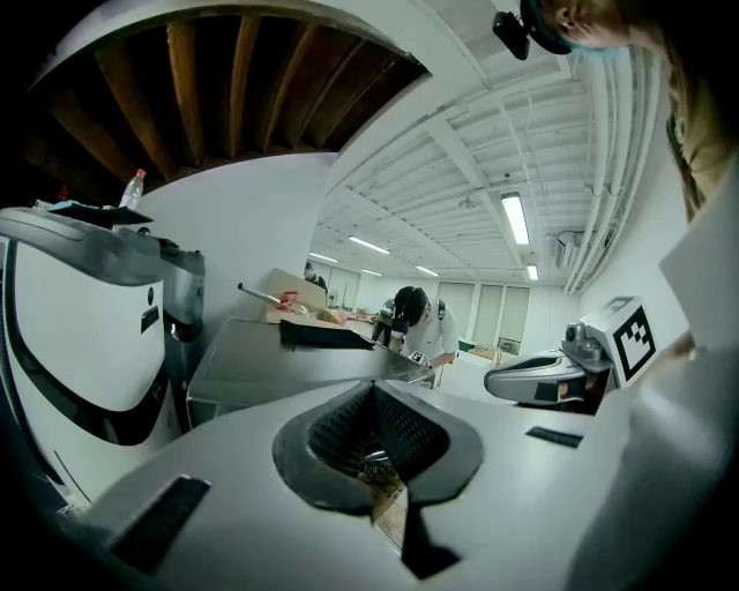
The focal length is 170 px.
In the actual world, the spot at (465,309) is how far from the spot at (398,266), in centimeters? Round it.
252 centimeters
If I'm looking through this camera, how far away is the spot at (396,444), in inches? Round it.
3 inches
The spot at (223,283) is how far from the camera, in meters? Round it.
1.18 meters
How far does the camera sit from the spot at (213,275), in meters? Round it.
1.11 meters
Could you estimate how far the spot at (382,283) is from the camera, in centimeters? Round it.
529 centimeters
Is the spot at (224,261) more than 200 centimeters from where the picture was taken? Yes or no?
no
